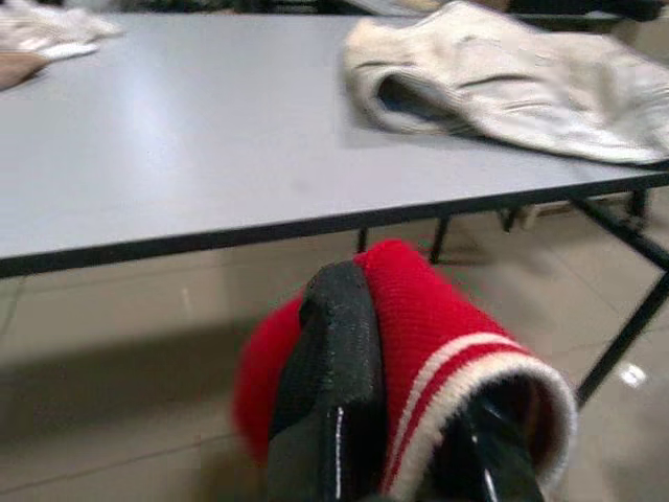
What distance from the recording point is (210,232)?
279mm

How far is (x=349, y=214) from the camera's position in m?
0.306

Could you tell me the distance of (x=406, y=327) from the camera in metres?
0.064

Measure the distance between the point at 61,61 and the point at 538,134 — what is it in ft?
1.869

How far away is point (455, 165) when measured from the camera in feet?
1.220

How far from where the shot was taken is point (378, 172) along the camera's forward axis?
1.160 ft

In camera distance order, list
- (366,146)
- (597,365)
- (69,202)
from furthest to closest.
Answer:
(597,365), (366,146), (69,202)

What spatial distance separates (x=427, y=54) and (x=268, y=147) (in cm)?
30.5

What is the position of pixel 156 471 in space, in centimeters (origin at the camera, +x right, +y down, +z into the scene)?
(-35.4, 43.0, 83.8)

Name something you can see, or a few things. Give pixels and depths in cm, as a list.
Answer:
- white-striped cuff (460, 366): 5.5 cm

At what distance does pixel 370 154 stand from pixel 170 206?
175mm

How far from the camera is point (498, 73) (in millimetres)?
471

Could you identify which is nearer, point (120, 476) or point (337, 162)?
point (337, 162)

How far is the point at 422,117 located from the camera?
428mm

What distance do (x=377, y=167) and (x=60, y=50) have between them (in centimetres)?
47.1

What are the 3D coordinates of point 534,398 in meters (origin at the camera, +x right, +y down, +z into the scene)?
(0.028, 0.021, 0.061)

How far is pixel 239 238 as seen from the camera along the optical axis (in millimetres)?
288
